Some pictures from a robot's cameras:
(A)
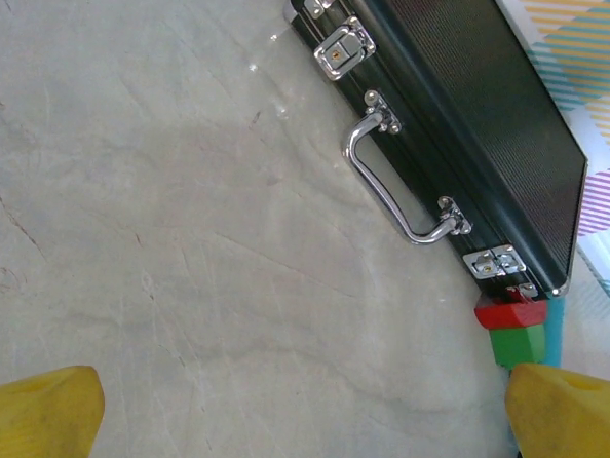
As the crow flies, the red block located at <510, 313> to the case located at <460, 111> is 16.3 centimetres.
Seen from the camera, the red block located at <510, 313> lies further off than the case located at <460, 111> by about 4.4 centimetres.
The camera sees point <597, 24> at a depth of 37.8 centimetres.
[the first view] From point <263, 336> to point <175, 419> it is 5.8 centimetres.
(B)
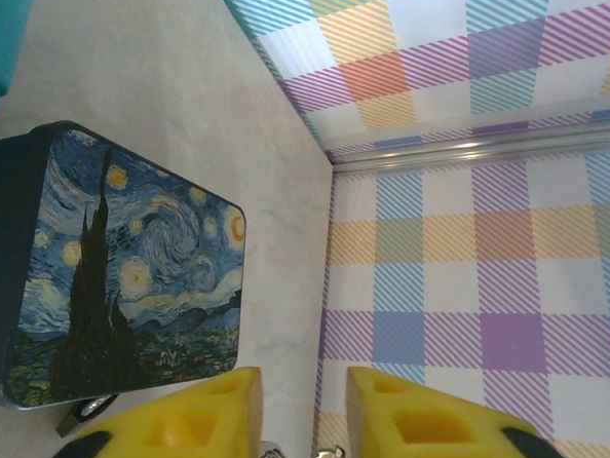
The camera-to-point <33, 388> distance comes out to 16.3 centimetres.
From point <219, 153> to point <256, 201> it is 8.8 centimetres.
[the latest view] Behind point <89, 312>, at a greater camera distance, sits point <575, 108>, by 44.7 centimetres.
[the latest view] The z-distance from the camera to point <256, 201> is 50.1 centimetres.
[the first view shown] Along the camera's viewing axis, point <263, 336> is 21.0 centimetres out.
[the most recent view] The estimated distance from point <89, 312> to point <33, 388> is 3.9 centimetres.
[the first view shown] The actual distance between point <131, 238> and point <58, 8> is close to 11.7 centimetres.
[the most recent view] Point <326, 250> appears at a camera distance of 73.0 centimetres.
